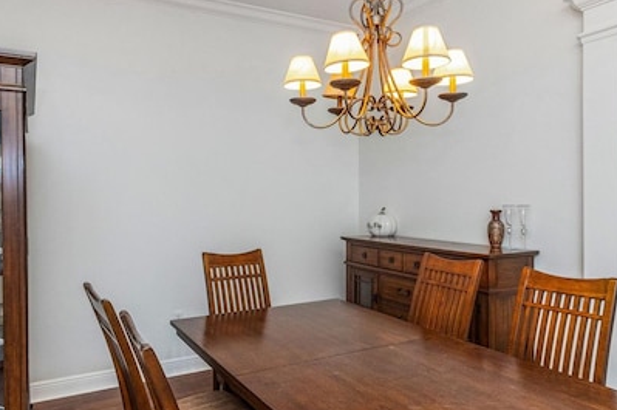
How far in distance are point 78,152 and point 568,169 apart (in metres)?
3.09

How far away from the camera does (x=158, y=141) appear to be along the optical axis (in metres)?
3.61

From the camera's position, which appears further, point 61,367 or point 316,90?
point 316,90

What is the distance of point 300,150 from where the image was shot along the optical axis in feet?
13.9

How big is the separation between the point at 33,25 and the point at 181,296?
213cm

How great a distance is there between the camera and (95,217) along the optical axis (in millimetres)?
3387

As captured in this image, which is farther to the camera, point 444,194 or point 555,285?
point 444,194

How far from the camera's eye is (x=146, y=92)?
140 inches

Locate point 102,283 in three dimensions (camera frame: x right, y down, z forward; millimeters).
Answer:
(-1450, 554, 3421)

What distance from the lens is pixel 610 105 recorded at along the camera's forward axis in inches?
101

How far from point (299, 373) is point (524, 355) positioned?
969mm

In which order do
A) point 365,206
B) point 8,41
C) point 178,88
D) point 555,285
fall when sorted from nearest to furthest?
point 555,285 → point 8,41 → point 178,88 → point 365,206

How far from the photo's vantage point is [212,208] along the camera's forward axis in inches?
150

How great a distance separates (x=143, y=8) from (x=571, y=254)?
325cm

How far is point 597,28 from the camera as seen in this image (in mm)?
2599

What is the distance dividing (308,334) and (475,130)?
6.54 ft

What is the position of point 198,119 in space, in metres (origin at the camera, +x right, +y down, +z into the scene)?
(-0.85, -0.65, 3.75)

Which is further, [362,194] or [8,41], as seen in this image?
[362,194]

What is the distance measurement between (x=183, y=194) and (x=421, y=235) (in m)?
1.86

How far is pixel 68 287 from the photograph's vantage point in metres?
3.31

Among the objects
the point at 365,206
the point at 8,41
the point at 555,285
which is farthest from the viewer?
the point at 365,206

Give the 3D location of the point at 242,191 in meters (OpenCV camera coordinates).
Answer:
(-0.54, -0.11, 3.95)

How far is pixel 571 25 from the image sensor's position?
2806 millimetres
